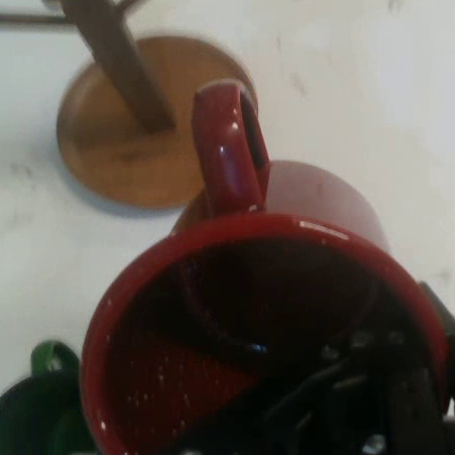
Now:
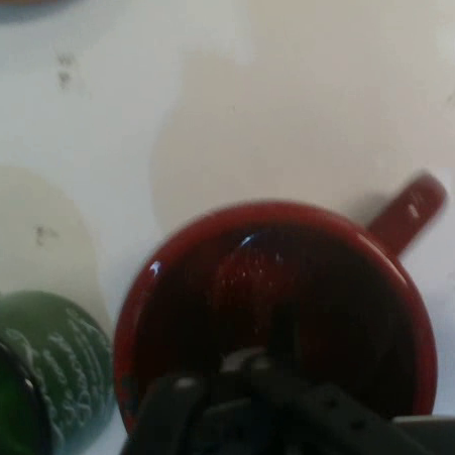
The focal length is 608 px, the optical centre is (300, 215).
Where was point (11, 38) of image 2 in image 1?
[141, 220]
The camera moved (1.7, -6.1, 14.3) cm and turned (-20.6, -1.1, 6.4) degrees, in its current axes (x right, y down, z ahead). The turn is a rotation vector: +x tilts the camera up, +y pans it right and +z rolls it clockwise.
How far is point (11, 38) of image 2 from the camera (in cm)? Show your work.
Same point in image 1: (141, 220)
Lens distortion: small
Corrected for the turn = (141, 220) rotated by (20.6, 1.1, -6.4) degrees = (133, 12)
Disparity in x = 133 - 11 = 122 px
Pixels from centre = 133 - 300 = -167 px
Depth = (focal length · move right - pixels from centre · move ahead) / disparity = (608 · 1.7 - (-167) · 14.3) / 122 = (1033.6 - (-2388.1)) / 122 = 3421.7 / 122 = 28.0 cm
